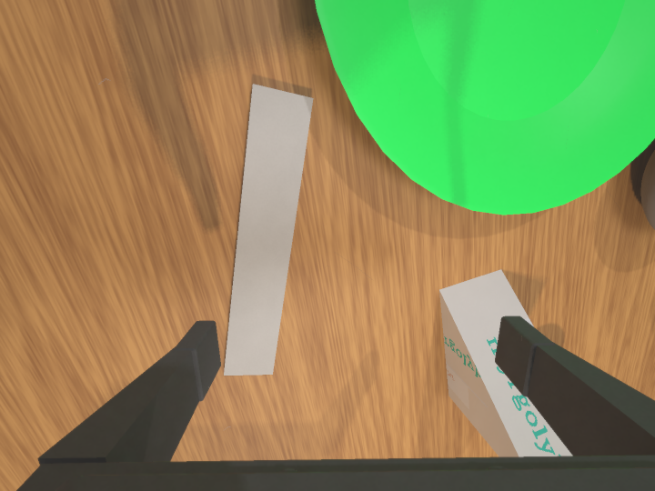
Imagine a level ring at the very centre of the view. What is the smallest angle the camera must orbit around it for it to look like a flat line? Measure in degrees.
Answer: roughly 68 degrees
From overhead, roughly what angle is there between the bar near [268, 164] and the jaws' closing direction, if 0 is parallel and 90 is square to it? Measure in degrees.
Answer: roughly 79 degrees
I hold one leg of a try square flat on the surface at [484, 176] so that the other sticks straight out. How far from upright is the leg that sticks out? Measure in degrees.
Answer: roughly 23 degrees
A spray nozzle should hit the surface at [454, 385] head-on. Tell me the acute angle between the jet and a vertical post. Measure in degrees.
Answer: roughly 90 degrees
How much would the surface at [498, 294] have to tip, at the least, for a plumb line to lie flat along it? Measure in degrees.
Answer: roughly 49 degrees
